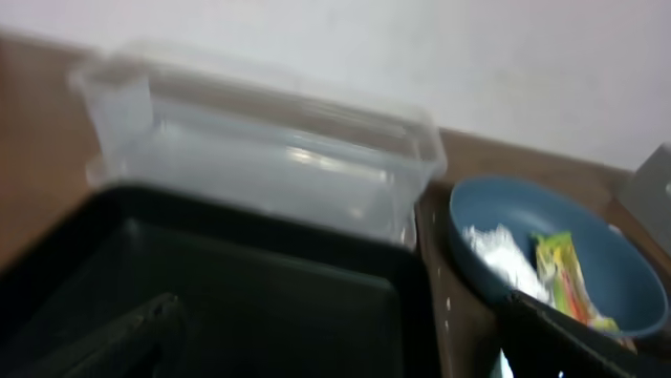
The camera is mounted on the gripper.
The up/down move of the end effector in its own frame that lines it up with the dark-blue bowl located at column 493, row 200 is 121 mm down.
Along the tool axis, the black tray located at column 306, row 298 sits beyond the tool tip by 135 mm.
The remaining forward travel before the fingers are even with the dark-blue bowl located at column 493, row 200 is 295 mm.
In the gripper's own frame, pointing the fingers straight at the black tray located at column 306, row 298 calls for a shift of 25 mm left and 126 mm down.
